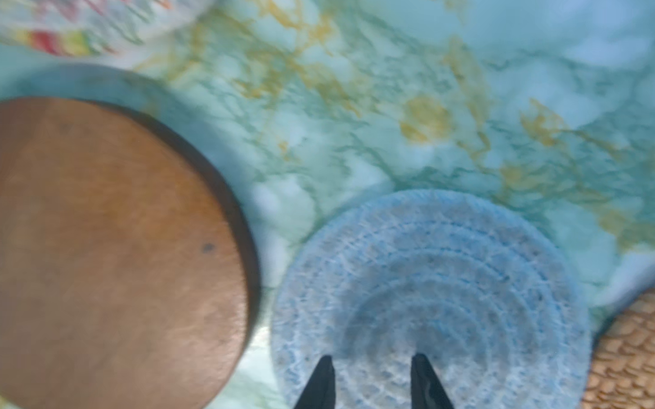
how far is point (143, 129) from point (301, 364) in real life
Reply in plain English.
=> approx 0.083 m
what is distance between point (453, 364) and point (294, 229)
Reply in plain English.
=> Around 0.068 m, point to point.
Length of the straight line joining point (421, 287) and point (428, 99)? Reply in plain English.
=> That's roughly 0.055 m.
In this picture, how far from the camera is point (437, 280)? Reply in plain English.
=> 0.092 m.
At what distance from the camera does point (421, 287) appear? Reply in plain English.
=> The depth is 0.094 m.
